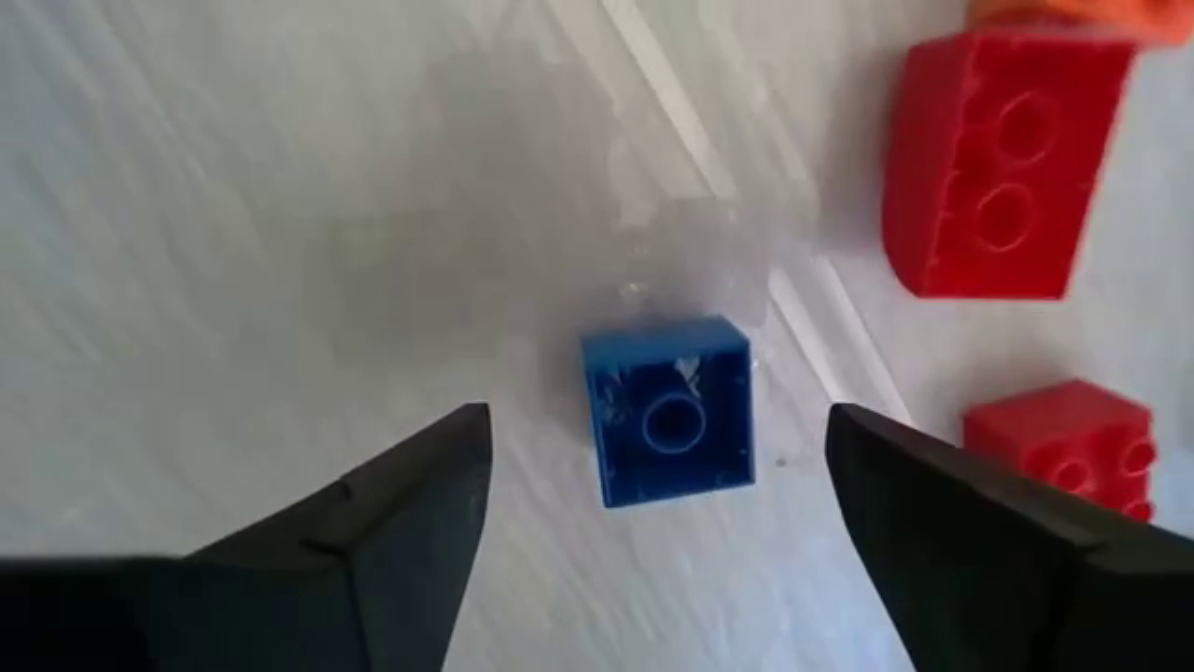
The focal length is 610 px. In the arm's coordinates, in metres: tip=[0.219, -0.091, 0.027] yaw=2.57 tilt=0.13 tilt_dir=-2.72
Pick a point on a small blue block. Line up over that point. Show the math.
Small blue block: pixel (666, 415)
Where the gripper would land: (644, 413)
Gap right in the picture ≈ 0.005 m
Gap up in the picture ≈ 0.000 m
Picture right, in the arm's axes = (cos(yaw), sin(yaw)) = (cos(2.57), sin(2.57)) = (-0.841, 0.541)
Picture up, in the arm's axes = (-sin(yaw), cos(yaw)) = (-0.541, -0.841)
Move = gap right × picture right + gap up × picture up = 0.005 × (-0.841, 0.541) + 0.000 × (-0.541, -0.841) = (-0.004, 0.003) m
Target = tip + move = (0.219, -0.091) + (-0.004, 0.003) = (0.215, -0.088) m
Distance to move = √((-0.004)² + 0.003²) = 0.005 m
Already lined up (within 0.02 m)? 0.005 < 0.02, so yes
